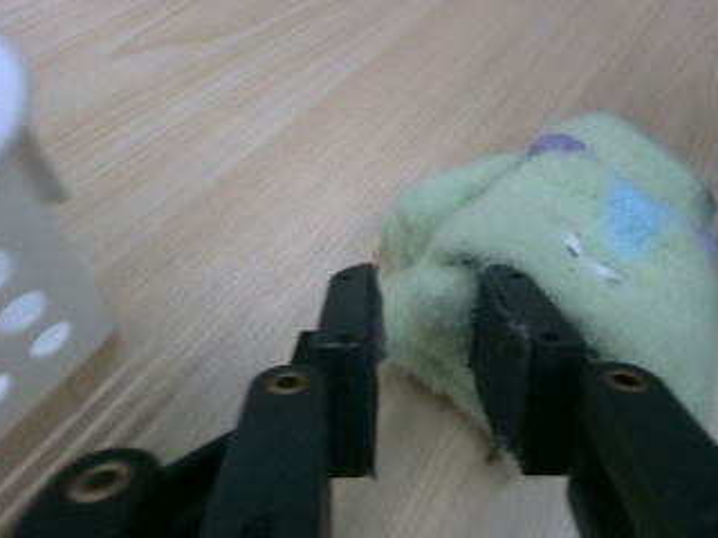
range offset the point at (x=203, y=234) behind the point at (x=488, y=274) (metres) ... 0.062
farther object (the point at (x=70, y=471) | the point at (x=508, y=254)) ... point at (x=508, y=254)
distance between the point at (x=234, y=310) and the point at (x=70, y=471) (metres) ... 0.084
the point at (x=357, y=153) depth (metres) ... 0.181
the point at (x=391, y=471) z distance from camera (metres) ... 0.127
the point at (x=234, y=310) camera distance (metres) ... 0.144
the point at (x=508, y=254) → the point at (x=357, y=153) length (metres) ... 0.100
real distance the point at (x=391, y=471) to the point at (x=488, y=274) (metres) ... 0.064
